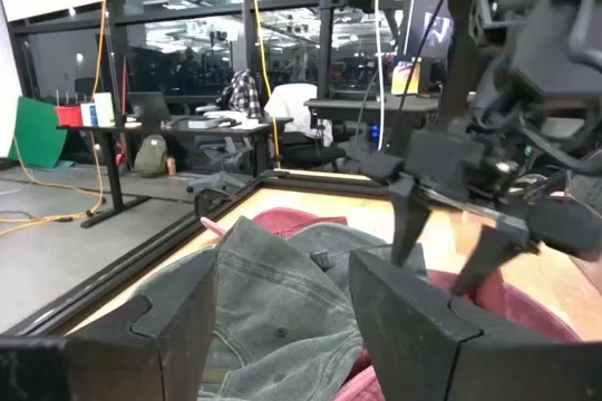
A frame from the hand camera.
- Would the gripper still be short of the grey hat near (279, 301) after advancing 0.1 m in the direction it points?
- yes
- Before grasping, in my camera's picture, do I need to go up or down to point straight at the grey hat near (279, 301)?
- down
